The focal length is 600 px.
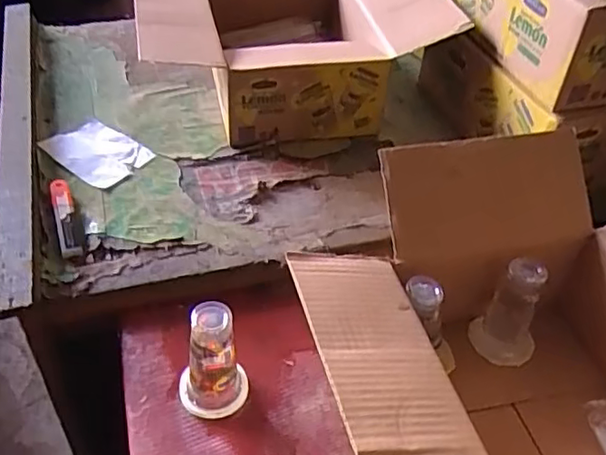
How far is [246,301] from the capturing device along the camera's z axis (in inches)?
28.55

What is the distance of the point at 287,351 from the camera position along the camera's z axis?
0.68 meters

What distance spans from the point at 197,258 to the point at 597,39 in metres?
0.54

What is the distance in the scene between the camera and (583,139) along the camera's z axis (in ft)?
2.66

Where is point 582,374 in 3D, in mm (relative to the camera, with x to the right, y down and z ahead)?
(315, 166, 689)

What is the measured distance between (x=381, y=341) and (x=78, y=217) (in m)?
0.45

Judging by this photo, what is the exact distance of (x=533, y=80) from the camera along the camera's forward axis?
0.81 meters

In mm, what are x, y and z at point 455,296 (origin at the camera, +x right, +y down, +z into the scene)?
(176, 81, 703)

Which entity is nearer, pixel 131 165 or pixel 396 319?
pixel 396 319

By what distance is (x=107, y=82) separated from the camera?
1.00 m

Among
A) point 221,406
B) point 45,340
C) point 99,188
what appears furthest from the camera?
point 99,188

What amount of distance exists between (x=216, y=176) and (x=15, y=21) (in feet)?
1.72

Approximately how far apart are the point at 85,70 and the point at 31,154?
0.26m

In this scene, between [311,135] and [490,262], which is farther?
[311,135]

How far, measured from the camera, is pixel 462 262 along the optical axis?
0.68 meters

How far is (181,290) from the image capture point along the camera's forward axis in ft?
2.33

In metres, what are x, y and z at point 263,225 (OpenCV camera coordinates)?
(-0.053, -0.003, 0.784)

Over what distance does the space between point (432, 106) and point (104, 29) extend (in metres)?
0.63

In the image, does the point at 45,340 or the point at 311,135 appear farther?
the point at 311,135

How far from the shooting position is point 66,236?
2.390 feet

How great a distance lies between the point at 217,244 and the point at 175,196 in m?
0.10

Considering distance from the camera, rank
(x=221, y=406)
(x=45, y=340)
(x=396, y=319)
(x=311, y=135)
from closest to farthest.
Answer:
(x=396, y=319) < (x=221, y=406) < (x=45, y=340) < (x=311, y=135)

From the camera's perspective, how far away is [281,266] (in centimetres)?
73.1
